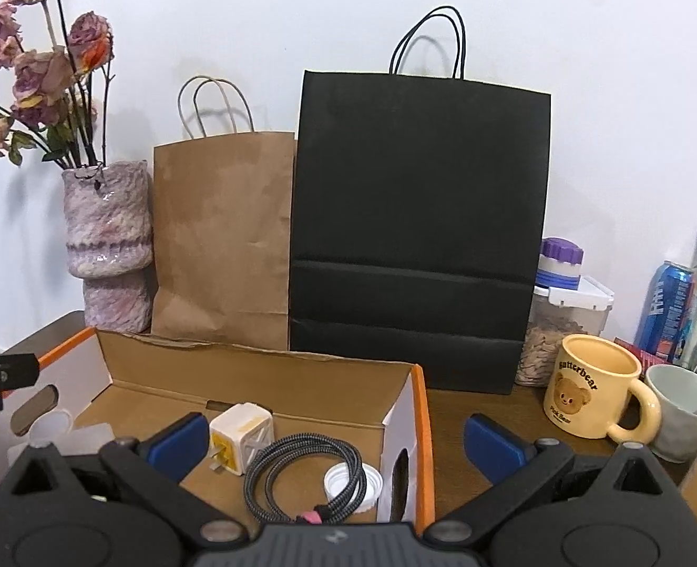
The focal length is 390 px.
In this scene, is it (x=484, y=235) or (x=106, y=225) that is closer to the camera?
(x=484, y=235)

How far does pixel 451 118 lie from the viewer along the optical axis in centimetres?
34.5

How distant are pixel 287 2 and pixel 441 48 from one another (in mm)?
211

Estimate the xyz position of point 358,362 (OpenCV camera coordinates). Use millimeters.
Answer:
(9, 65, 318)

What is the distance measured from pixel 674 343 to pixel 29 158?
1.12 meters

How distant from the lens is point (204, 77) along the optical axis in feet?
1.43

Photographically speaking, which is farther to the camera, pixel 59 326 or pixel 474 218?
pixel 59 326

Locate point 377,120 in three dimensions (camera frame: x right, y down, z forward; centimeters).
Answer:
(2.9, -15.9, 35.8)

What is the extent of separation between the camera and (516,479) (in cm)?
6.8

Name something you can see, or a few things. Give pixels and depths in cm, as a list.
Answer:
- black paper bag (418, 228): 37.6 cm
- bear-print mug (591, 393): 30.8 cm
- drink can (665, 306): 41.5 cm

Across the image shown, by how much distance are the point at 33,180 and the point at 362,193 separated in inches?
25.09

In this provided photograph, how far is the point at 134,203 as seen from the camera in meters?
0.45

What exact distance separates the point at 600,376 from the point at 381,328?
229 mm

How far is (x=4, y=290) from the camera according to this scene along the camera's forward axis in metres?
0.62

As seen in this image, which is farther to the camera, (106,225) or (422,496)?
(106,225)

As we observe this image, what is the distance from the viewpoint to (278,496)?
0.816ft

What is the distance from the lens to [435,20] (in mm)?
407

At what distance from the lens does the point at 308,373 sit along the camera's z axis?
1.074 feet
